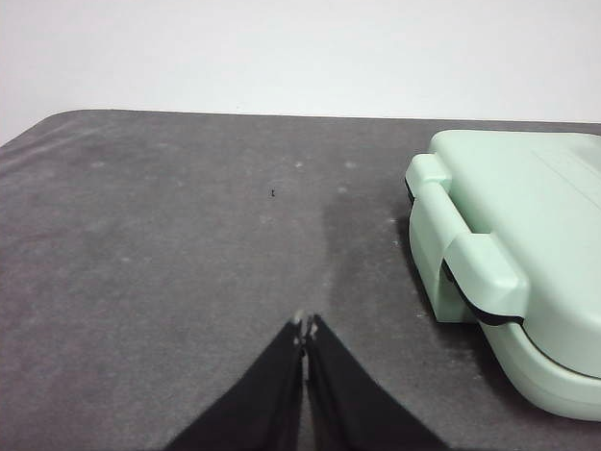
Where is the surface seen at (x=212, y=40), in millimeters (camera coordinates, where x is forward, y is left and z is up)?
(650, 129, 273)

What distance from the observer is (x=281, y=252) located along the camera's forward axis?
37.5cm

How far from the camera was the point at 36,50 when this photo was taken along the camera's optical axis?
0.652 m

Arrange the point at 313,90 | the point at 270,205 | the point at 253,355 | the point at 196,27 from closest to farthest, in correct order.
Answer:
the point at 253,355 < the point at 270,205 < the point at 196,27 < the point at 313,90

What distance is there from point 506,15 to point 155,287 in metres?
0.623

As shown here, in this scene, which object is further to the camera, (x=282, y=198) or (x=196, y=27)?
(x=196, y=27)

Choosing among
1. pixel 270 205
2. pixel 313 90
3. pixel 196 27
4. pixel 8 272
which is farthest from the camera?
pixel 313 90

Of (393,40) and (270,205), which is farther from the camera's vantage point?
(393,40)

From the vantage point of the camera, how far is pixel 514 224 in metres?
0.251

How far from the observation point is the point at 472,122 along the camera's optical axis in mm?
704

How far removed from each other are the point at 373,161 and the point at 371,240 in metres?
0.188

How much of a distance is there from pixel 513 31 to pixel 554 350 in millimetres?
601

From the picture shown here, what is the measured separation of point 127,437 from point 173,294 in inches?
4.44

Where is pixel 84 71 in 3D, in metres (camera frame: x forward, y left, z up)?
(0.670, 0.328, 0.234)

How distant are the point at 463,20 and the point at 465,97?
0.381 feet

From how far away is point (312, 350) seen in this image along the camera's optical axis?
10.0 cm

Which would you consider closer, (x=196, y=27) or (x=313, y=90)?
(x=196, y=27)

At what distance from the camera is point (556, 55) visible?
2.192ft

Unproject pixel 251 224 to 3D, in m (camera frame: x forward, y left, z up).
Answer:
(0.413, 0.046, 0.001)

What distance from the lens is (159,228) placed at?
0.403 m

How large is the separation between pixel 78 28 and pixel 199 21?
0.176m

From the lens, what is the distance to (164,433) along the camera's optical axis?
0.231m

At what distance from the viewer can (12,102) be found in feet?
2.272
